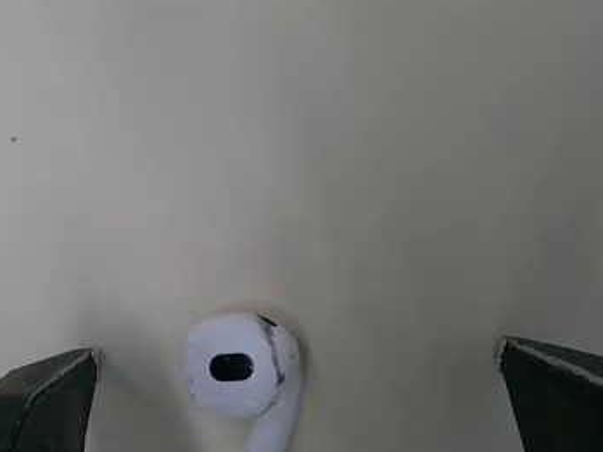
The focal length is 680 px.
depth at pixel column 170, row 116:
102 mm
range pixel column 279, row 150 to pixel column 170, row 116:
17 mm
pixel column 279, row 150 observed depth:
103 mm
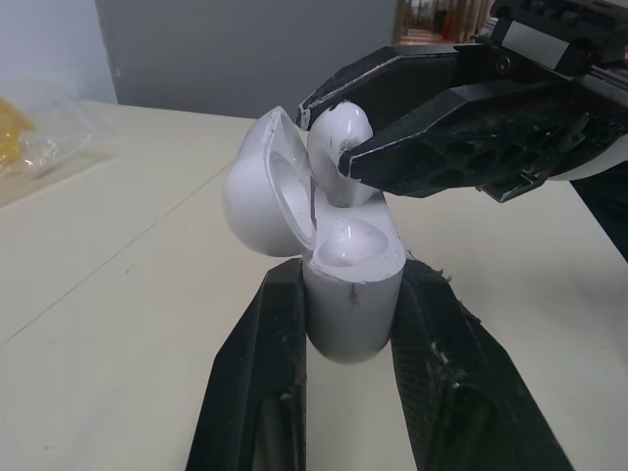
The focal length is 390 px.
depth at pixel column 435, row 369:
62 mm
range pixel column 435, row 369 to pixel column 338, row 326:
21 mm
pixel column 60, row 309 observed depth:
255 mm
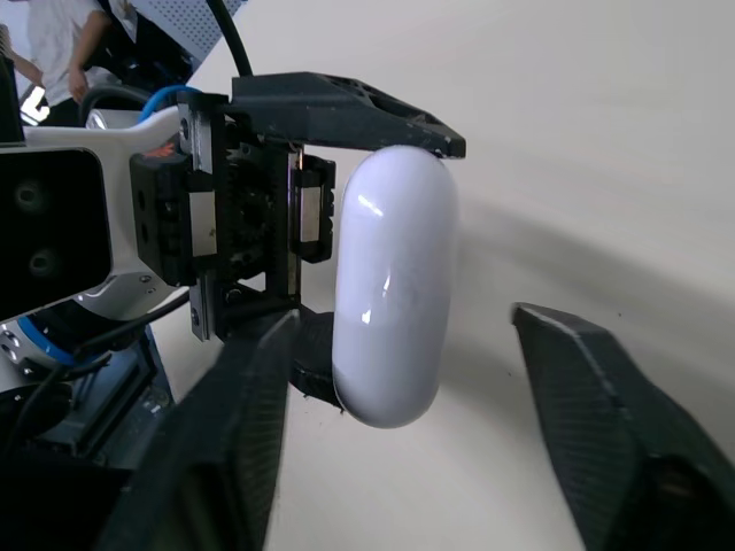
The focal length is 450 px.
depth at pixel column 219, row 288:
141 mm
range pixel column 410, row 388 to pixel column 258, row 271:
85 mm
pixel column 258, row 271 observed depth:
156 mm
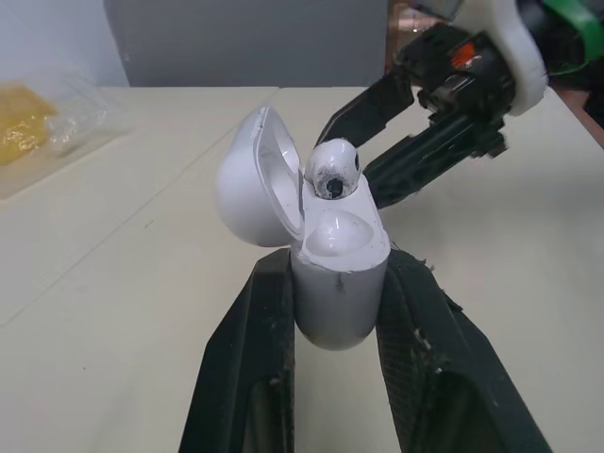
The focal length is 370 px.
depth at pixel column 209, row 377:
60 mm
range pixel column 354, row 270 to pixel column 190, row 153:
395 mm
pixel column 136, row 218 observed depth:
319 mm
